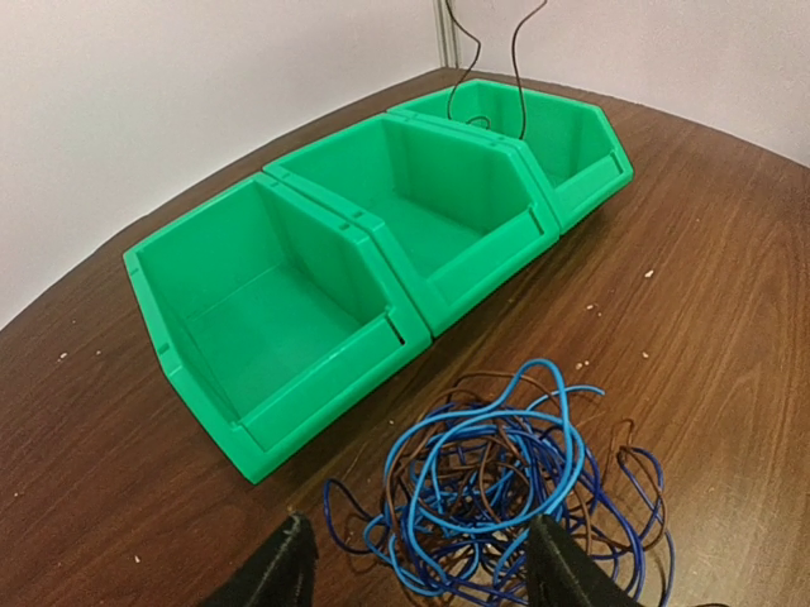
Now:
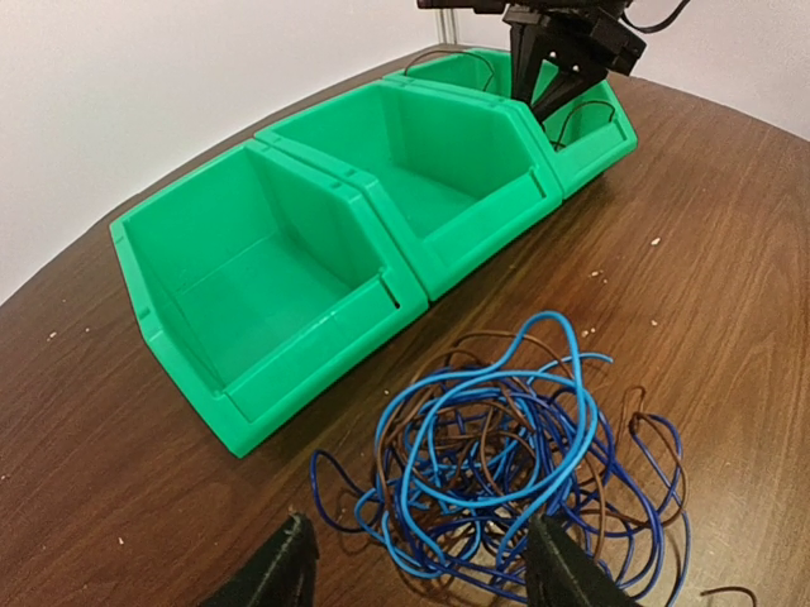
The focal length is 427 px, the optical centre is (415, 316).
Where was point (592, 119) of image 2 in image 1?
[590, 152]
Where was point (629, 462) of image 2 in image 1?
[618, 489]
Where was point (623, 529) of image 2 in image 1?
[609, 552]
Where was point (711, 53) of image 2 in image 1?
[708, 79]
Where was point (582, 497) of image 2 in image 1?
[572, 522]
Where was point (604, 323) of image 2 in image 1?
[597, 355]
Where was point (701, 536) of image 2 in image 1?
[685, 558]
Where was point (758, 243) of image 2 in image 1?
[749, 273]
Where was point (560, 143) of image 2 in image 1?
[558, 175]
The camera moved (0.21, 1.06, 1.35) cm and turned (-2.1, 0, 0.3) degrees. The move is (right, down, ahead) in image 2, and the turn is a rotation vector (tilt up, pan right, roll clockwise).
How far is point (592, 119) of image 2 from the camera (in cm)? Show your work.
In image 1: (590, 152)
Lens distortion: too large to triangulate
Depth ≈ 31.1 cm
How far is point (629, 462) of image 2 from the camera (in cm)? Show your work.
In image 1: (618, 489)
Lens distortion: too large to triangulate
Depth ≈ 17.1 cm
